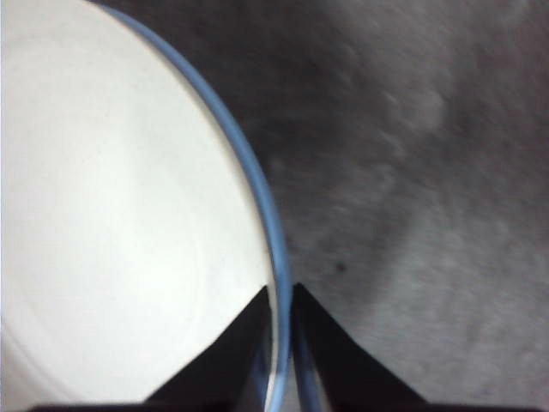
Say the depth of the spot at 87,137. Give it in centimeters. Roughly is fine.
16 cm
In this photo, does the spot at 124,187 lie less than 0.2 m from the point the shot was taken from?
Yes
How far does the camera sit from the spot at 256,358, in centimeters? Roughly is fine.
9 cm
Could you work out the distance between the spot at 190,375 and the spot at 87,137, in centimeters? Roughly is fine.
12 cm
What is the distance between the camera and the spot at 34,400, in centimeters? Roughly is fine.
19 cm
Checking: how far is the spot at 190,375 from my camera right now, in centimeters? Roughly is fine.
7 cm
